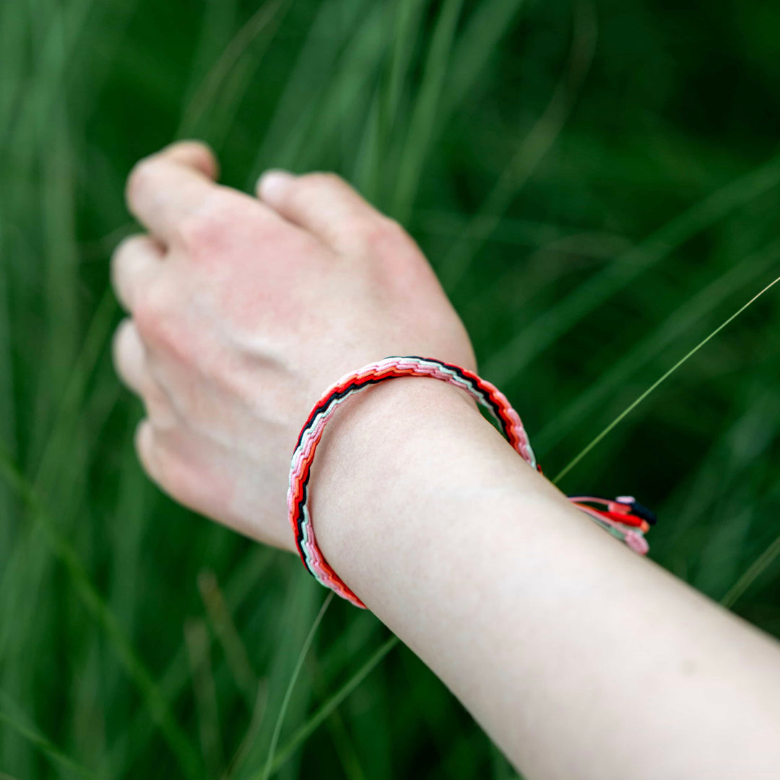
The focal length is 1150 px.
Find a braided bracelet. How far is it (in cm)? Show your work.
Position in the image: (480, 391)
Endpoints: (296, 447), (652, 516)
Apparent size = sqrt((652 - 296)^2 + (516 - 447)^2) = 363 px
Actual size: about 10.0 cm
Distance from the camera = focal length * actual size / apparent size = 1150 * 10.0 / 363 = 31.7 cm
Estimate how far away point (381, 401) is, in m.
0.314
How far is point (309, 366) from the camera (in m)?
0.354
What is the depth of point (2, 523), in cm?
48.1
